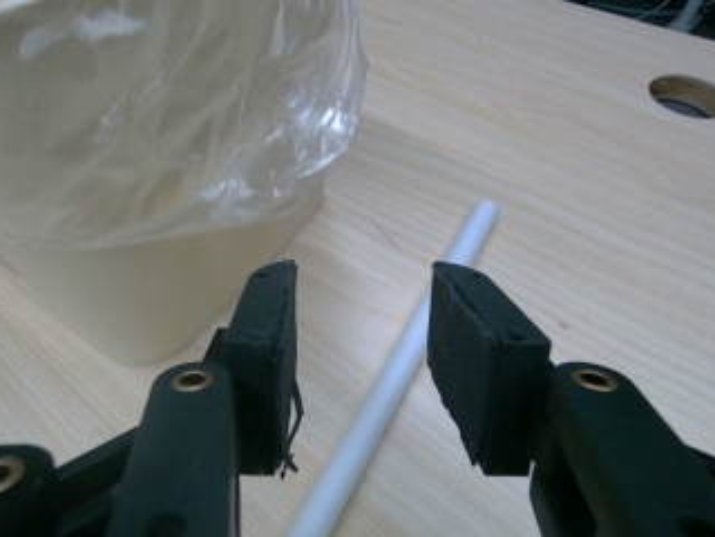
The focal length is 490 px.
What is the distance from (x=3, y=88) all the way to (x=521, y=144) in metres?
0.27

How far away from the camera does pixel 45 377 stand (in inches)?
7.48

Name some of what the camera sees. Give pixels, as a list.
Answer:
- clear plastic bag (182, 124)

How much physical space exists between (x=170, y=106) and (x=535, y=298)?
6.83 inches

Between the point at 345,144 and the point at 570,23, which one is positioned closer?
the point at 345,144

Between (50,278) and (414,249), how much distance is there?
0.16 meters

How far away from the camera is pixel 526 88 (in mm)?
330

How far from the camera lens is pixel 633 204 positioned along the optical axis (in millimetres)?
265

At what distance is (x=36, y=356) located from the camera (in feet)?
0.64

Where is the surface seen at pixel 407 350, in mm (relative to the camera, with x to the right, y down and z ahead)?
(20, 34, 202)

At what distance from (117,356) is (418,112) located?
225 mm

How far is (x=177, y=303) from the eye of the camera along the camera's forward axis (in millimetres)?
179

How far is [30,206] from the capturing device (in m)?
0.11

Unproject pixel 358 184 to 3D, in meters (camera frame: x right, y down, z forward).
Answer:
(0.000, -0.046, 0.267)

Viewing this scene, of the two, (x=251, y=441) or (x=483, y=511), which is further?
(x=483, y=511)

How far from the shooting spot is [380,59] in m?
0.35

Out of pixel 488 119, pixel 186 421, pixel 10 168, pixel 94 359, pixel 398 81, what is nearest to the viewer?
pixel 186 421

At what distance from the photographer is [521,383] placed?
0.08 meters
